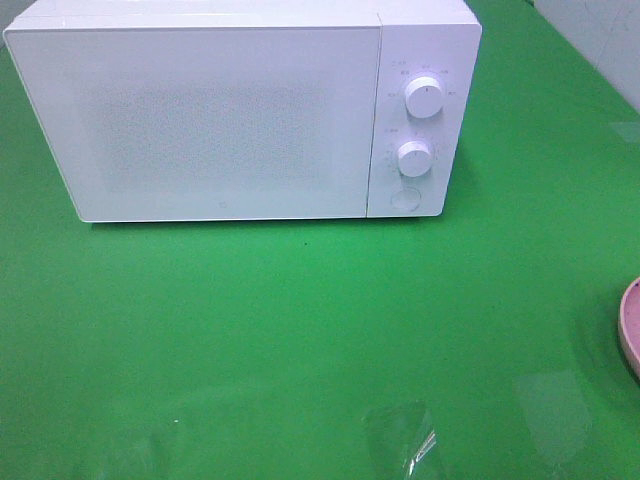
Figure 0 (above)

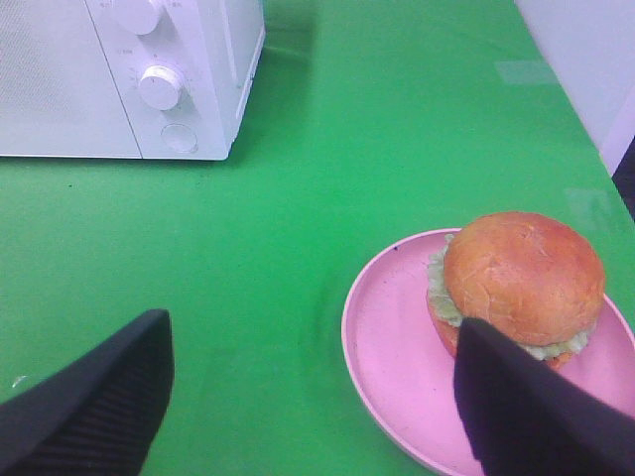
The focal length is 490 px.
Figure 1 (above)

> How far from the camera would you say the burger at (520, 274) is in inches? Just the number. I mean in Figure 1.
12.1
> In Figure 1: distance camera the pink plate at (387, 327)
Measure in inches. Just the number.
15.6
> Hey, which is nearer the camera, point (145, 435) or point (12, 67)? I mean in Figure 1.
point (145, 435)
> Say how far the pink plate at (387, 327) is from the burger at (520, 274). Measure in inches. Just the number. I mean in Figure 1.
4.9
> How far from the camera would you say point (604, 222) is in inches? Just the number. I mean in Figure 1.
18.5
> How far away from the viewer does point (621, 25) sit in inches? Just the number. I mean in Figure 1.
19.7
